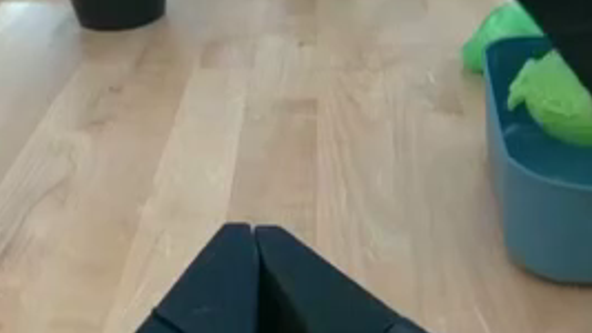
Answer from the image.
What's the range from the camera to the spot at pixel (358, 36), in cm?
59.3
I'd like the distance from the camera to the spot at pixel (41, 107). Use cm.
50.0
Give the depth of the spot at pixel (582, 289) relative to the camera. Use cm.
34.3
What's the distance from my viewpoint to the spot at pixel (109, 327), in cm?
32.1
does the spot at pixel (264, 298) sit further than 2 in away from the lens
Yep.
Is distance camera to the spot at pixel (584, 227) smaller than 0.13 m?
Nope.
